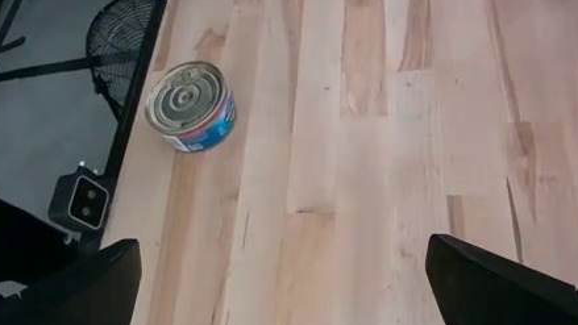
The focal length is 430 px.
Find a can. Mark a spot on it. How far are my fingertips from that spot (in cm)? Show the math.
Where the fingertips would meet: pixel (294, 260), depth ≈ 10.9 cm
Can: pixel (190, 104), depth ≈ 41.4 cm
Forward = object depth − fingertip depth = 41.4 − 10.9 = 30.5 cm
Right of the fingertips ≈ -7.1 cm
Down from the fingertips ≈ -9.8 cm
Straight-line distance = √(forward² + right² + down²) = √(30.5² + (-7.1)² + (-9.8)²) = 32.8 cm
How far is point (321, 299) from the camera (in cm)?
33.4
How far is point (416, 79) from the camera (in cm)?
39.3
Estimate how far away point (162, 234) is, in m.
0.407
